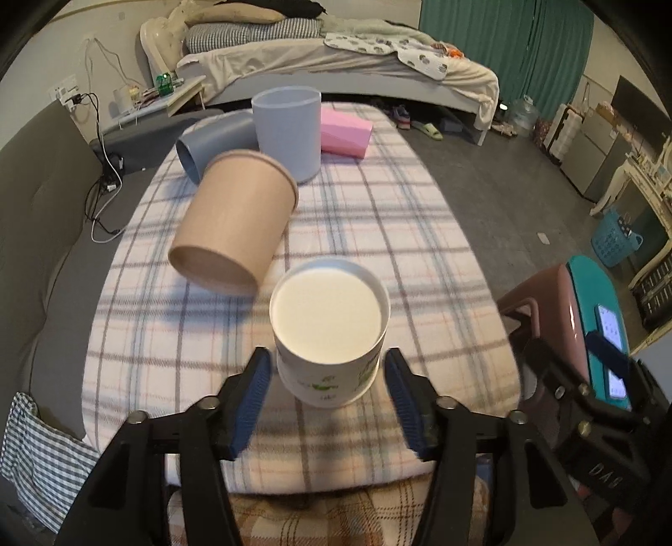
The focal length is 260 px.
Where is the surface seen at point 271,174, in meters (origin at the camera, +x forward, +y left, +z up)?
(0.177, 0.041, 0.083)

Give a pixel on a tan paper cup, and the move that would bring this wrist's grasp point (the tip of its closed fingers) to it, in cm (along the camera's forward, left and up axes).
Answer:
(235,223), offset (2.5, 5.8, 7.6)

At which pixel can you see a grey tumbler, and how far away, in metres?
(210, 143), 0.244 metres

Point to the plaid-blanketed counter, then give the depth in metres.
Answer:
(378, 235), 0.239 metres

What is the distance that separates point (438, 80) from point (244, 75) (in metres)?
1.095

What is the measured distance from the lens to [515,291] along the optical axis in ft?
1.385

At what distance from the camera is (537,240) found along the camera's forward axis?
965 millimetres

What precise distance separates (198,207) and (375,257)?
0.494 feet

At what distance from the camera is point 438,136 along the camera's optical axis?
4.488 ft

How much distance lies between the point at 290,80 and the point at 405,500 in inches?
62.90

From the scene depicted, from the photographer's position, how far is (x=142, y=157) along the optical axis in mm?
643

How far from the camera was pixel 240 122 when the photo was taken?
0.262 meters

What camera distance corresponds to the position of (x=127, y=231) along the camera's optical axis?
0.245m

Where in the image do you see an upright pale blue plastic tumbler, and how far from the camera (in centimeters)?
[288, 130], 21.6 centimeters

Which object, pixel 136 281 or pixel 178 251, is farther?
pixel 136 281

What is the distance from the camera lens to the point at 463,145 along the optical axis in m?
1.390

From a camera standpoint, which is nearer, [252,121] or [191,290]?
[191,290]

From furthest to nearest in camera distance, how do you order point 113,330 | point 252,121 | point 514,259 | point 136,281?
point 514,259 → point 252,121 → point 136,281 → point 113,330

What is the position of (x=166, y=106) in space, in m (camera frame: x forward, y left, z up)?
(0.680, 0.627, 0.706)

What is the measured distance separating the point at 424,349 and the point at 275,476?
0.140 m

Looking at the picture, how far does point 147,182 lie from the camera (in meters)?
0.623

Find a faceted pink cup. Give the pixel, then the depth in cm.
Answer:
[345, 135], 28.0 cm
